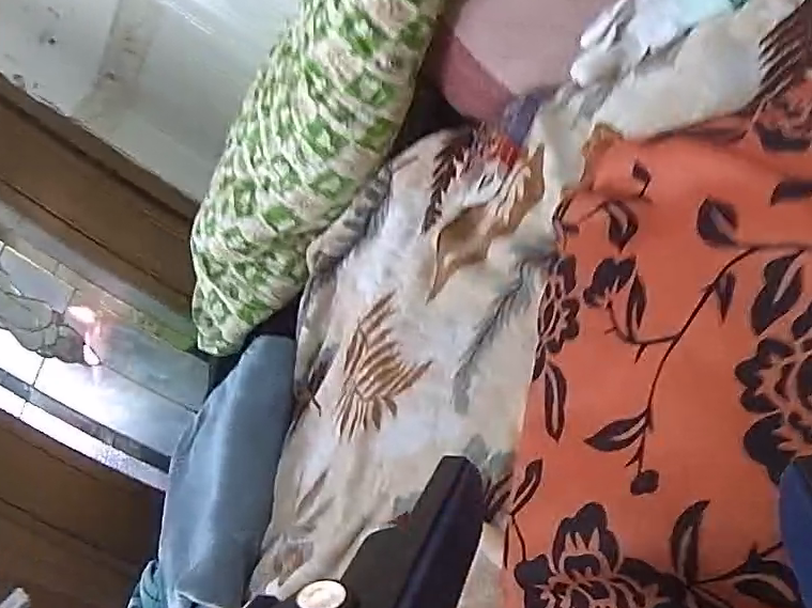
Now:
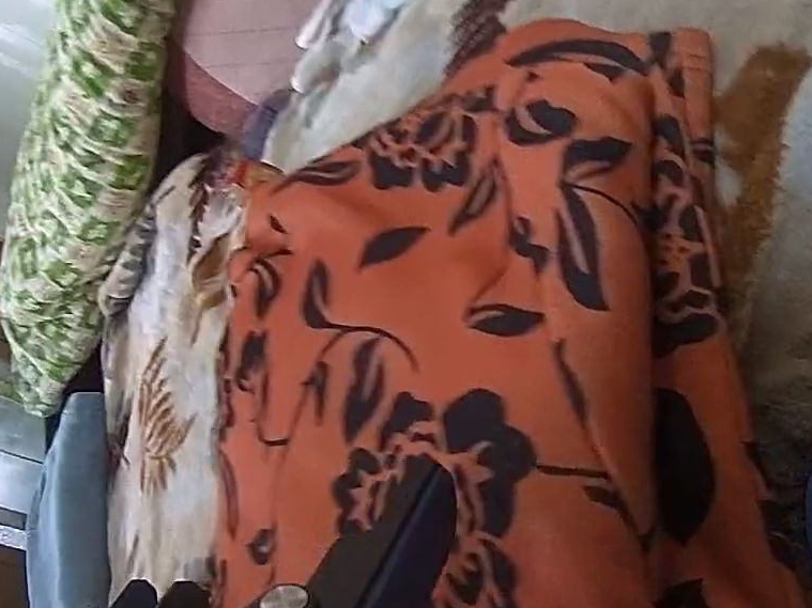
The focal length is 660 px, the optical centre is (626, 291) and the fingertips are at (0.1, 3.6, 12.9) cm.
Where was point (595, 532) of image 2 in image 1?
out of view
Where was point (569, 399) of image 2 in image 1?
out of view
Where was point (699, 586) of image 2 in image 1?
out of view
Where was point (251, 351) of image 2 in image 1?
[609, 273]
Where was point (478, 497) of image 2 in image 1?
out of view
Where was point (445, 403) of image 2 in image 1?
out of view
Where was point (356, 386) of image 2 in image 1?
[767, 291]
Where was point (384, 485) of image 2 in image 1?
[799, 364]
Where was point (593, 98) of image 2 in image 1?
out of view
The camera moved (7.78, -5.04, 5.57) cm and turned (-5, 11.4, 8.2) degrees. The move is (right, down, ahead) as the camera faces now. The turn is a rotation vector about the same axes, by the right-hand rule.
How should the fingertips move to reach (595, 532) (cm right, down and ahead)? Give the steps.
Match in image 1: out of view, so can't triangulate
Depth ≈ 11.9 cm
Right of the camera ≈ -0.6 cm
Down from the camera ≈ 4.6 cm
From the fingertips = (right, down, depth) − fingertips = (-0.6, 4.6, 11.9) − (0.1, 3.6, 12.9) = (-0.7, 1.0, -1.0) cm
If I closed now, would that point be between the fingertips? yes
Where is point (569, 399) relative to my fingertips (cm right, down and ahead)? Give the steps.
Match in image 1: out of view, so can't triangulate
Depth ≈ 12.9 cm
Right of the camera = (x − centre x) × depth ÷ focal length = (569 − 626) × 12.9 ÷ 660 = -1.1 cm
Down from the camera = (y − centre y) × depth ÷ focal length = (399 − 291) × 12.9 ÷ 660 = 2.1 cm
From the fingertips = (right, down, depth) − fingertips = (-1.1, 2.1, 12.9) − (0.1, 3.6, 12.9) = (-1.2, -1.5, 0.0) cm
If I closed now, would that point be between the fingertips? maybe
